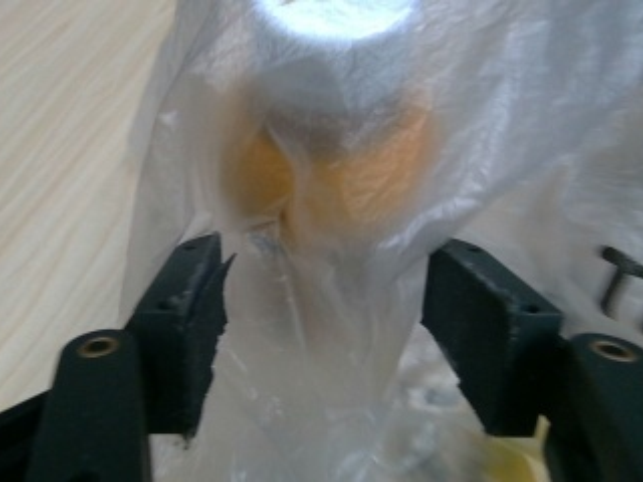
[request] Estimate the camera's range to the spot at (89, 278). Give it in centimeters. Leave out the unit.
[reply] 22.2
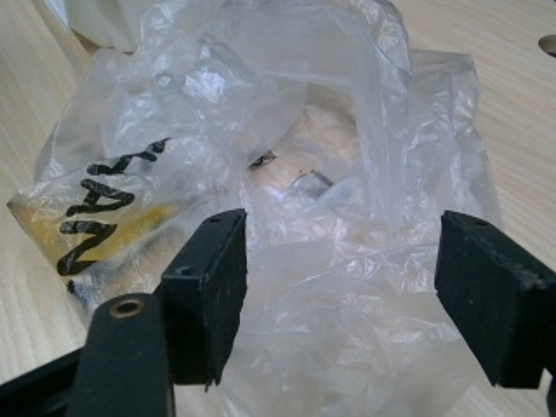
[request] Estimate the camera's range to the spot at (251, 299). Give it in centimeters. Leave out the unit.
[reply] 18.0
